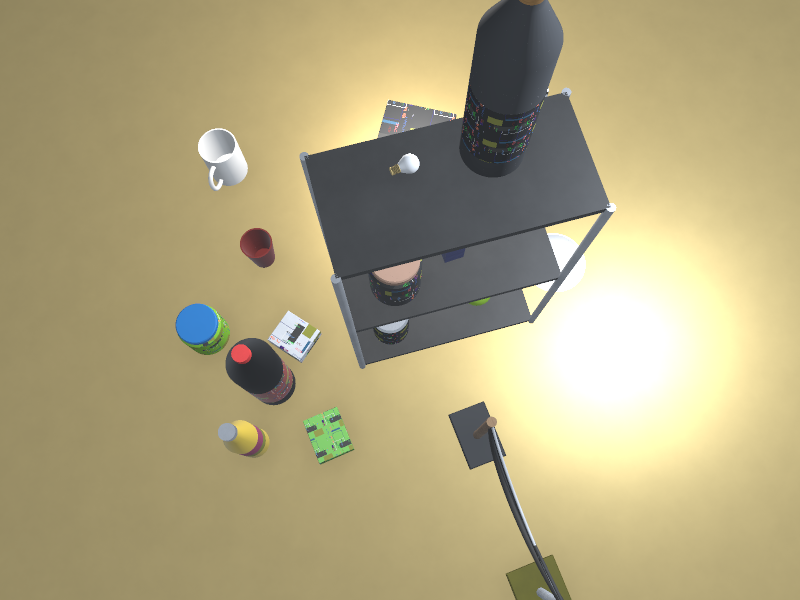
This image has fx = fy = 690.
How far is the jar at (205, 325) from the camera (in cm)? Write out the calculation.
Physical span ~ 8.4 cm
Edge pixels: (187, 344), (218, 313)
Span in the image = sqrt((218 - 187)**2 + (344 - 313)**2) = 44 px
Distance from the camera = focal length * physical span / span in the image = 690 * 8.4 / 44 = 131.7 cm
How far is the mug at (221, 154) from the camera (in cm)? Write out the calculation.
Physical span ~ 12.5 cm
Edge pixels: (213, 129), (231, 185)
Span in the image = sqrt((231 - 213)**2 + (185 - 129)**2) = 59 px
Distance from the camera = focal length * physical span / span in the image = 690 * 12.5 / 59 = 146.2 cm
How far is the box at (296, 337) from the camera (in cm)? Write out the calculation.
Physical span ~ 8.4 cm
Edge pixels: (278, 325), (311, 348)
Span in the image = sqrt((311 - 278)**2 + (348 - 325)**2) = 40 px
Distance from the camera = focal length * physical span / span in the image = 690 * 8.4 / 40 = 144.9 cm
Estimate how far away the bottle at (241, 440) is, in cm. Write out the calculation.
Physical span ~ 5.6 cm
Edge pixels: (236, 452), (250, 424)
Span in the image = sqrt((250 - 236)**2 + (452 - 424)**2) = 31 px
Distance from the camera = focal length * physical span / span in the image = 690 * 5.6 / 31 = 124.6 cm
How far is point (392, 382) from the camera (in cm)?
143.3
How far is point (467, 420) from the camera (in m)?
1.396
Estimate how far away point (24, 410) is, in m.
1.421
